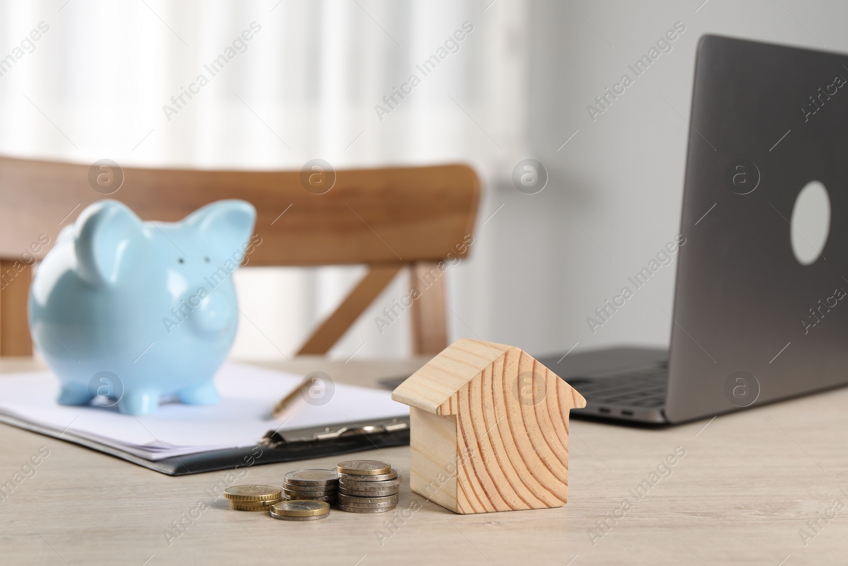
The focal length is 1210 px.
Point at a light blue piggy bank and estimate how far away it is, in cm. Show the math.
Location: (141, 304)
Opposite edges: (54, 372), (254, 214)
Size in the image = sqrt((254 - 54)^2 + (372 - 214)^2) = 255 px
True size: about 12.9 cm
Depth = focal length * true size / size in the image = 1210 * 12.9 / 255 = 61.2 cm
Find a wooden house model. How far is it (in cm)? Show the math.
Location: (488, 428)
Opposite edges: (429, 362), (556, 505)
Size in the image = sqrt((556 - 429)^2 + (505 - 362)^2) = 191 px
True size: about 7.2 cm
Depth = focal length * true size / size in the image = 1210 * 7.2 / 191 = 45.6 cm
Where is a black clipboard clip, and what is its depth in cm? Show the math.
Location: (335, 432)
Opposite edges: (258, 442), (408, 424)
Size in the image = sqrt((408 - 258)^2 + (442 - 424)^2) = 151 px
True size: about 6.9 cm
Depth = focal length * true size / size in the image = 1210 * 6.9 / 151 = 55.3 cm
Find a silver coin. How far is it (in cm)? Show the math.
Location: (369, 493)
Opposite edges: (338, 492), (397, 492)
Size in the image = 397 - 338 = 59 px
True size: about 2.2 cm
Depth = focal length * true size / size in the image = 1210 * 2.2 / 59 = 45.1 cm
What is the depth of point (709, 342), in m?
0.596
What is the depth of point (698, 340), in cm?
59.0
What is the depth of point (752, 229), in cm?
60.9
